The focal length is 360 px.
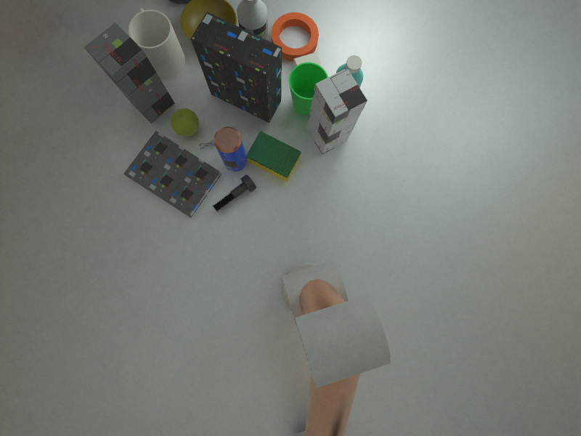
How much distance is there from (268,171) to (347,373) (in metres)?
0.50

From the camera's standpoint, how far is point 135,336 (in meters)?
0.76

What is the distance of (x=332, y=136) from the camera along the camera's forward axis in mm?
736

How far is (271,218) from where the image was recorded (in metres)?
0.81

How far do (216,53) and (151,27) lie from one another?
259mm

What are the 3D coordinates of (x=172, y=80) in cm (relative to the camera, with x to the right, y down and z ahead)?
(-27.6, -32.2, 85.0)

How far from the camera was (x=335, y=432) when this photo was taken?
545mm

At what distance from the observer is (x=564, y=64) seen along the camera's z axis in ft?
2.92

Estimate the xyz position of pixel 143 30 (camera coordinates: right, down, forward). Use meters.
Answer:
(-0.321, -0.408, 0.793)

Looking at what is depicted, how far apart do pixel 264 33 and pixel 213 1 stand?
0.555 ft

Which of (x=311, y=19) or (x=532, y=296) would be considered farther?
(x=311, y=19)

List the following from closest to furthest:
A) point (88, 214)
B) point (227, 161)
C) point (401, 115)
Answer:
point (227, 161) < point (88, 214) < point (401, 115)

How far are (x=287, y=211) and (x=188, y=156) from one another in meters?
0.25

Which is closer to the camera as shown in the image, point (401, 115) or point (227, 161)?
point (227, 161)

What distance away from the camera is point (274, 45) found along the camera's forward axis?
64.9 centimetres

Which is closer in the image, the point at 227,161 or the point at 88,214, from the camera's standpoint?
the point at 227,161

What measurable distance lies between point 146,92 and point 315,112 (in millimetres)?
345

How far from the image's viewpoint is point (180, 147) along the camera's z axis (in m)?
0.81

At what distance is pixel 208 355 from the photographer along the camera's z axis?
755 millimetres

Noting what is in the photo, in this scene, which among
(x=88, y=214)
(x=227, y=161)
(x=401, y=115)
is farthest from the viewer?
(x=401, y=115)

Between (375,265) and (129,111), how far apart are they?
65.6 cm

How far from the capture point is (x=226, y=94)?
2.642 feet

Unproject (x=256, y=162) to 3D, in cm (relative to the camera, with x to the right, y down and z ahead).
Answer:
(-7.5, -12.1, 79.1)
